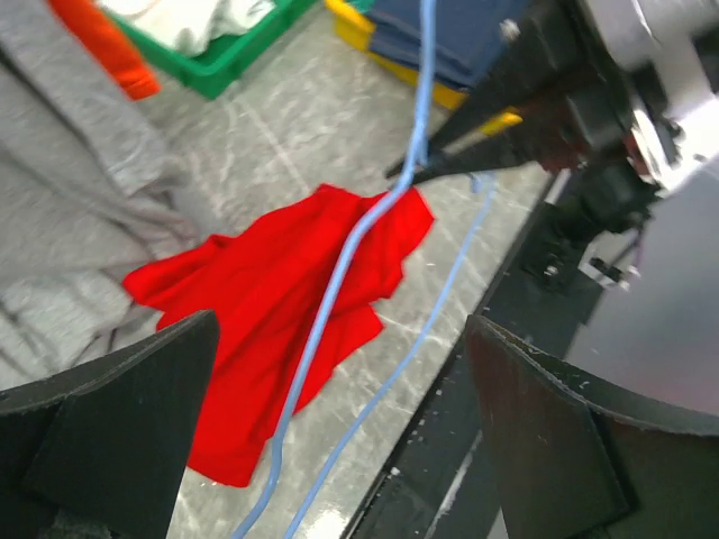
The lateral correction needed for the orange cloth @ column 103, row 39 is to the left.
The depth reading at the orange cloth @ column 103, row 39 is 36.1 cm.
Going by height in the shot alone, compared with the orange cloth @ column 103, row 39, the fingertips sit lower.
